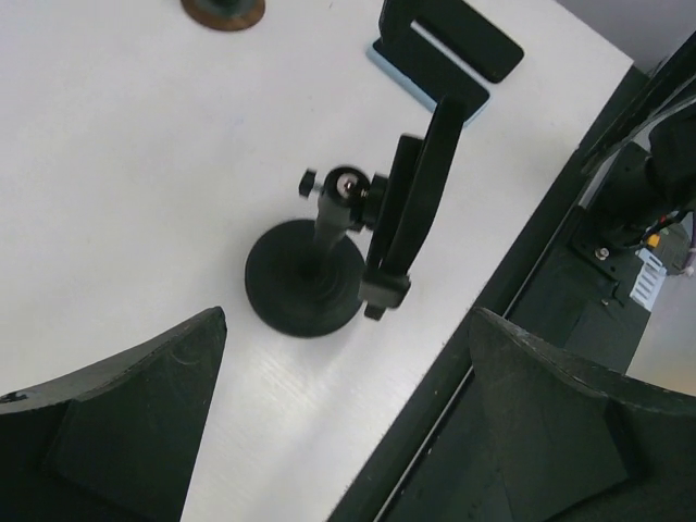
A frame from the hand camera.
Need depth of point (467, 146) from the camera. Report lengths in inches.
Point (467, 146) is at a depth of 19.3 inches.
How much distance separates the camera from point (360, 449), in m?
The estimated depth of point (360, 449) from the camera is 0.356 meters.
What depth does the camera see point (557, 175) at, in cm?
In this image, the depth of point (557, 175) is roughly 50.6 centimeters.
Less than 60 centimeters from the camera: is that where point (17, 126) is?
Yes.
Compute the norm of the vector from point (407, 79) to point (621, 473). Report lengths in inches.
The segment joining point (407, 79) and point (621, 473) has a length of 19.5 inches.
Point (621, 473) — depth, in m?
From the viewpoint of this photo, point (621, 473) is 0.065 meters away.
